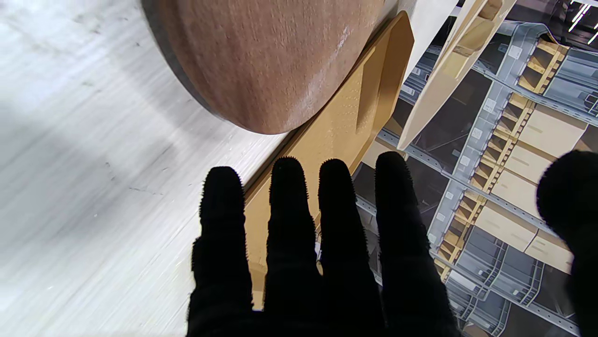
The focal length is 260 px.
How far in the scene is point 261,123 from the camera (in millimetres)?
158

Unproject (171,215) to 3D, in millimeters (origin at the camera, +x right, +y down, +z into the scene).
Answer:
(-79, 29, 151)

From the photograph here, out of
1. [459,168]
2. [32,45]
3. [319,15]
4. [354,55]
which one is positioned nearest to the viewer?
[32,45]

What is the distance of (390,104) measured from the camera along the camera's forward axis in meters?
0.428

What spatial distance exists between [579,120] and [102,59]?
802 mm

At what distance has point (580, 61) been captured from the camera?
0.549 m

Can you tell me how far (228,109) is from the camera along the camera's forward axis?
130 millimetres

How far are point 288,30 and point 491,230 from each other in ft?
1.996

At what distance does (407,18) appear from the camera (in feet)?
0.991

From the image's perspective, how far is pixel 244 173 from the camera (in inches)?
7.64

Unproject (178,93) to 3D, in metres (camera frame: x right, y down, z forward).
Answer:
(-0.060, -0.035, 0.120)

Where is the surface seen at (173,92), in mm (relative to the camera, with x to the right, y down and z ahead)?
(-61, -34, 118)

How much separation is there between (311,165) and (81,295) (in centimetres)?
23.1

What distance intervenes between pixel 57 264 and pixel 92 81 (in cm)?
8.0

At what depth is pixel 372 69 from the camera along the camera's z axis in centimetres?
33.0

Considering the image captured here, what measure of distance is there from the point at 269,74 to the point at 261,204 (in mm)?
127

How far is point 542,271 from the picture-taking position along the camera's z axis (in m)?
0.506

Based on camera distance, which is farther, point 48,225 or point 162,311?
point 162,311

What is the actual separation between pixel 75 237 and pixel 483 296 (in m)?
0.646

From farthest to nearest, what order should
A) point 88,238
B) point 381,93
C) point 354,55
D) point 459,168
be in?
point 459,168 > point 381,93 > point 354,55 > point 88,238

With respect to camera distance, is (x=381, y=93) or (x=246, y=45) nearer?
(x=246, y=45)

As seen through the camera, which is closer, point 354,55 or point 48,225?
point 48,225

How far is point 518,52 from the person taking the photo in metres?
0.587
